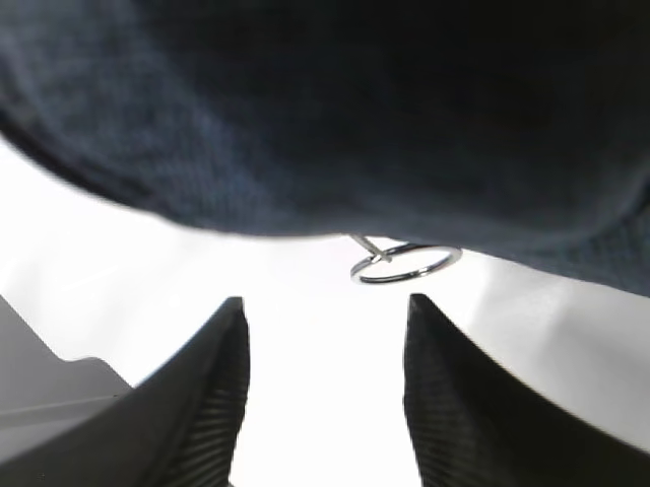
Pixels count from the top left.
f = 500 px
the spot at pixel column 189, row 457 depth value: 7.5 cm
depth separation the spot at pixel column 546, row 430 to the spot at pixel column 608, row 406: 8.3 cm
depth reading for the spot at pixel column 566, row 336: 15.9 cm
the spot at pixel column 471, row 438 z-depth: 7.0 cm
